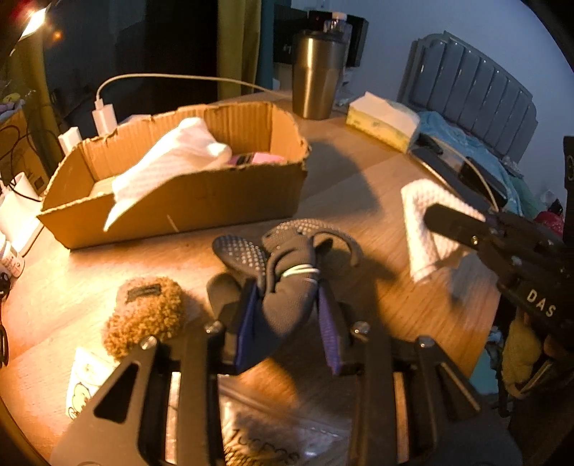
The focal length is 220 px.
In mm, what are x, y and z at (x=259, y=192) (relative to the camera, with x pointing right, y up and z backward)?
(-20, 30, -165)

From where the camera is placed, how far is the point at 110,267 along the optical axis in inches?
6.00

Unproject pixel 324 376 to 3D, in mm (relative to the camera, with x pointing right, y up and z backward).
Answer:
(26, -96, -121)

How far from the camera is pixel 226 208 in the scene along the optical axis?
171 millimetres

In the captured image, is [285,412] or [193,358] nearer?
[193,358]

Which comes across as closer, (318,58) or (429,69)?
(318,58)

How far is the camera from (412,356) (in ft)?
0.207

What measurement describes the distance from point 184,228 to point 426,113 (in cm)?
182.7

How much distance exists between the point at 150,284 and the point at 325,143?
0.945 feet

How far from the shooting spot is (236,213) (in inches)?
7.07

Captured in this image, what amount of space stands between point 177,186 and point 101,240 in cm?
11.5

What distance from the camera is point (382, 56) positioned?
129.3 centimetres

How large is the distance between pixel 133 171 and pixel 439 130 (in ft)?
5.479

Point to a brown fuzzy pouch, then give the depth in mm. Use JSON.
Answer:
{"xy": [143, 315], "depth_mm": 92}

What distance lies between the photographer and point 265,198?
0.565ft

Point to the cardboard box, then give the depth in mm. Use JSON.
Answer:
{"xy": [187, 200], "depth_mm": 150}

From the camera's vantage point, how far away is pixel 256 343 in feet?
0.297

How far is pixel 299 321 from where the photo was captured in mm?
100

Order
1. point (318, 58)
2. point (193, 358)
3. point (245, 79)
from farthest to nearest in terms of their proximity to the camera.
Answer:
1. point (245, 79)
2. point (318, 58)
3. point (193, 358)
